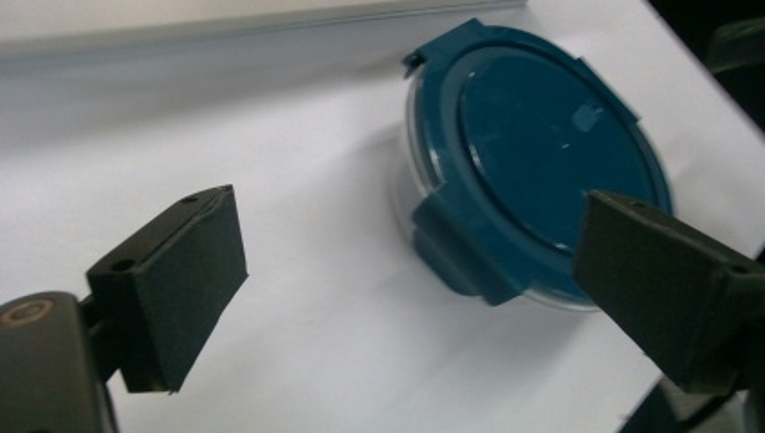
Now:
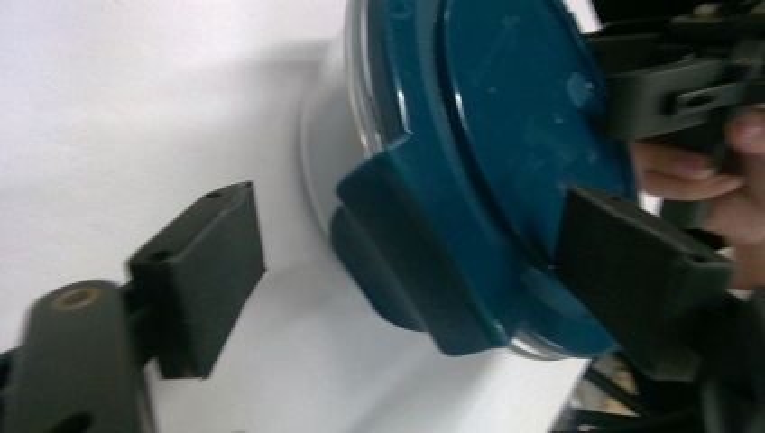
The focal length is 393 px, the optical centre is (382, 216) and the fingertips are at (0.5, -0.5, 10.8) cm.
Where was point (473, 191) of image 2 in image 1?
[492, 204]
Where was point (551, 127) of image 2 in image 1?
[560, 151]
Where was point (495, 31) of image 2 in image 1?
[502, 99]
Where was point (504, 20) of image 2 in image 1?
[510, 88]
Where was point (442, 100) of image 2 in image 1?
[465, 157]
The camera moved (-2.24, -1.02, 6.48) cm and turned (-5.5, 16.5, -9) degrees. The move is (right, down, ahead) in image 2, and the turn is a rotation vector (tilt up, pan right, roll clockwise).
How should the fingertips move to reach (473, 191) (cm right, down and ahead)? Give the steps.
Match in image 1: (492, 204)
Lens distortion: small
Corrected for the turn = (492, 204) rotated by (5.5, -16.5, 9) degrees = (380, 175)
Parallax in x = 380 - 473 = -93 px
Pixels from centre = 380 - 382 = -2 px
Depth = (focal length * move right - pixels from centre * move ahead) / parallax = (393 * (-2.24) - (-2) * 6.48) / (-93) = (-880.32 - (-12.96)) / (-93) = -867.36 / (-93) = 9.3 cm
Right of the camera = (x - centre x) * depth / focal length = (473 - 382) * 9.3 / 393 = 2.2 cm
Down from the camera = (y - centre y) * depth / focal length = (191 - 216) * 9.3 / 393 = -0.6 cm
Offset = (right, down, depth) - fingertips = (2.2, -0.6, 9.3) - (0.5, -0.5, 10.8) = (1.7, -0.1, -1.5) cm
Between the fingers? yes
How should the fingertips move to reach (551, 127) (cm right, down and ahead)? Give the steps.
Match in image 1: (560, 151)
Lens distortion: small
Corrected for the turn = (560, 151) rotated by (5.5, -16.5, 9) degrees = (448, 137)
Parallax in x = 448 - 551 = -103 px
Pixels from centre = 448 - 382 = 66 px
Depth = (focal length * move right - pixels from centre * move ahead) / parallax = (393 * (-2.24) - 66 * 6.48) / (-103) = (-880.32 - 427.68) / (-103) = -1308 / (-103) = 12.7 cm
Right of the camera = (x - centre x) * depth / focal length = (551 - 382) * 12.7 / 393 = 5.5 cm
Down from the camera = (y - centre y) * depth / focal length = (127 - 216) * 12.7 / 393 = -2.9 cm
Offset = (right, down, depth) - fingertips = (5.5, -2.9, 12.7) - (0.5, -0.5, 10.8) = (5.0, -2.4, 1.9) cm
Between the fingers? no
